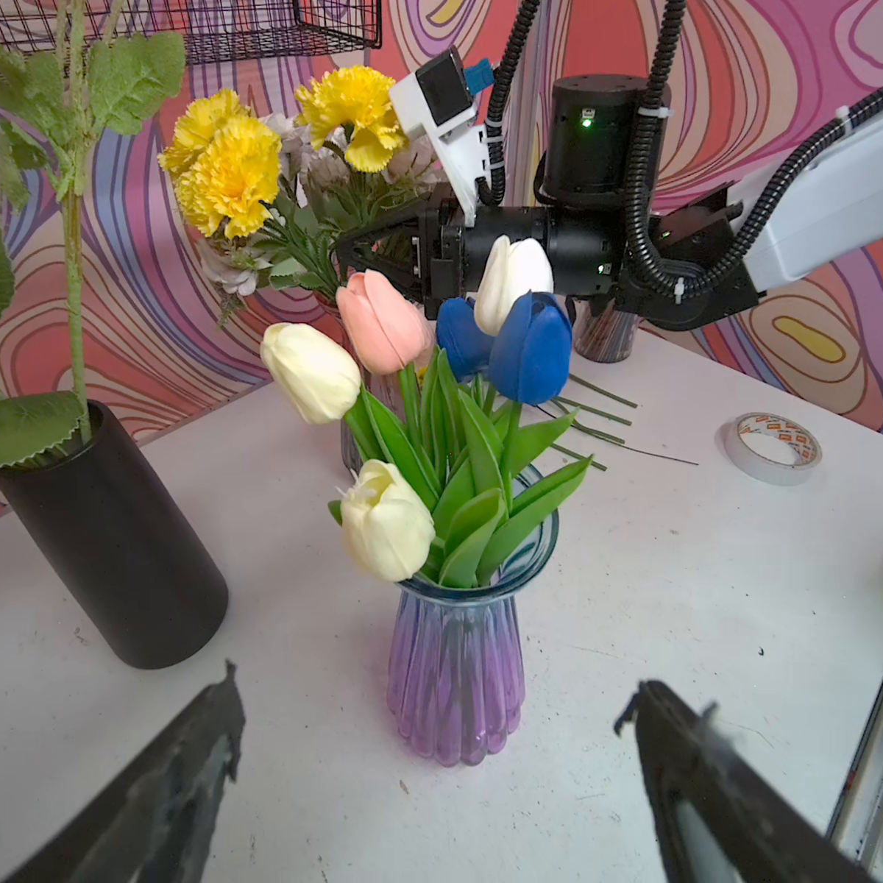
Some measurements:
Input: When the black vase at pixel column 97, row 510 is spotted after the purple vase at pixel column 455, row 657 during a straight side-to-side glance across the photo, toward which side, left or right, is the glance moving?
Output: left
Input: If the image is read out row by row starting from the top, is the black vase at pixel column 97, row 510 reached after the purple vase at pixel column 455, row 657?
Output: no
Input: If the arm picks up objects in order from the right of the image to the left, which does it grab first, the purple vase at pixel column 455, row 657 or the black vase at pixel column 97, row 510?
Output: the purple vase
